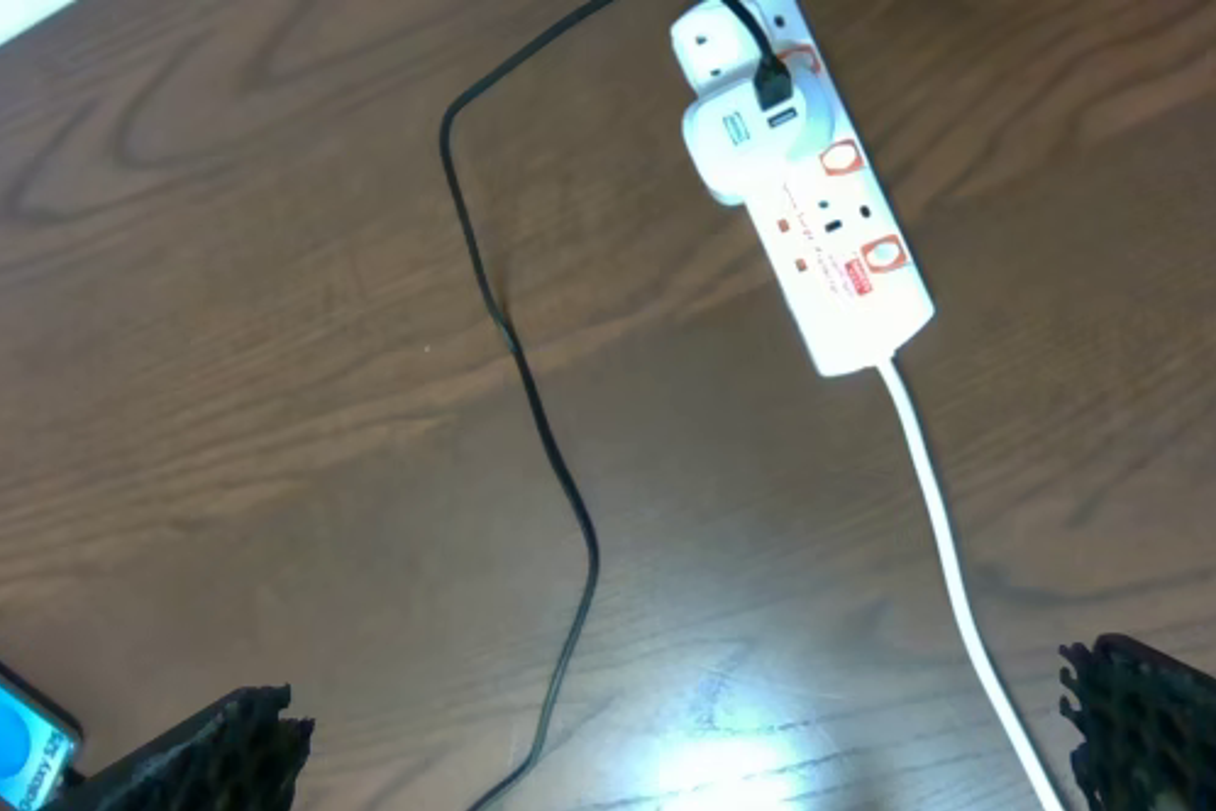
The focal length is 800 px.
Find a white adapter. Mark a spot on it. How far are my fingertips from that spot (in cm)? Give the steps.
Where the fingertips would meet: at (650, 727), depth: about 9.5 cm
White adapter: at (782, 157), depth: about 37.3 cm
Ahead = object depth - fingertip depth = 37.3 - 9.5 = 27.8 cm
Right of the fingertips: about 6.2 cm
Down from the fingertips: about -16.6 cm
Total distance = sqrt(ahead^2 + right^2 + down^2) = sqrt(27.8^2 + 6.2^2 + (-16.6)^2) = 33.0 cm
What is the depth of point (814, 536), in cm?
42.7
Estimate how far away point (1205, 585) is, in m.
0.39
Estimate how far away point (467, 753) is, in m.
0.47
